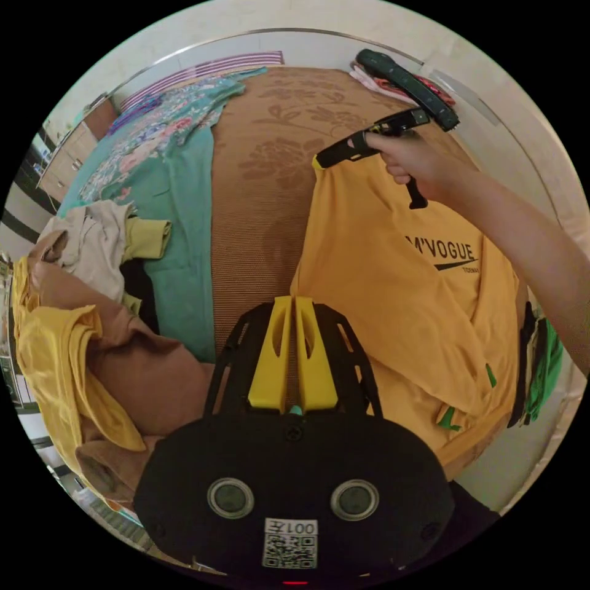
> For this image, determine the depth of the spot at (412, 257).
That's 9.2 inches.
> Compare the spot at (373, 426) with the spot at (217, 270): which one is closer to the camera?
That's the spot at (373, 426).
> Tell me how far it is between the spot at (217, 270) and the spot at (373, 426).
It's about 9.4 inches.
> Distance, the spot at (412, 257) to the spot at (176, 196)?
Looks like 16.2 inches.
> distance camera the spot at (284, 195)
Close to 9.9 inches.
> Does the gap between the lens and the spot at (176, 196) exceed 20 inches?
No.
